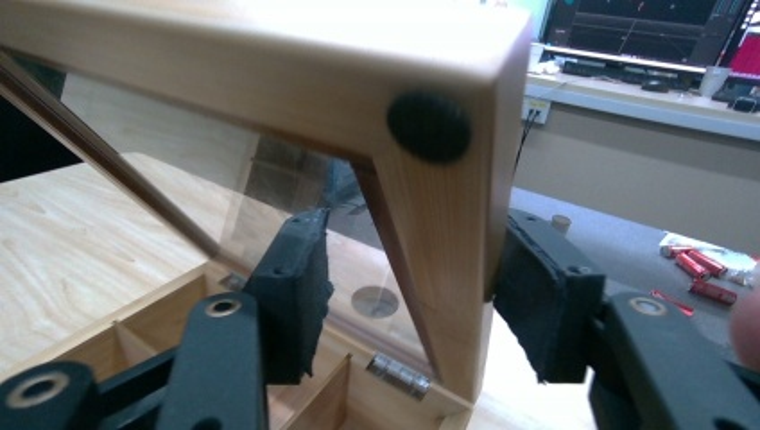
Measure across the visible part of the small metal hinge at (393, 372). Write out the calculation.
Physical size ≈ 3.7 cm
Endpoints: (372, 360), (427, 391)
Apparent size = √((427 - 372)² + (391 - 360)²) = 63 px
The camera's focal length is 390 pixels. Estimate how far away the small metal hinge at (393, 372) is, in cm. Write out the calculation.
Distance = focal length · physical size / apparent size = 390 · 3.7 / 63 = 22.9 cm
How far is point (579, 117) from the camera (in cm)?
133.0
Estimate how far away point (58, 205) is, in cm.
50.6
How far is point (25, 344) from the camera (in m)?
0.320
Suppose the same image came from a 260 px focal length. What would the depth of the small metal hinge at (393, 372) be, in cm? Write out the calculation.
Distance = focal length · physical size / apparent size = 260 · 3.7 / 63 = 15.3 cm
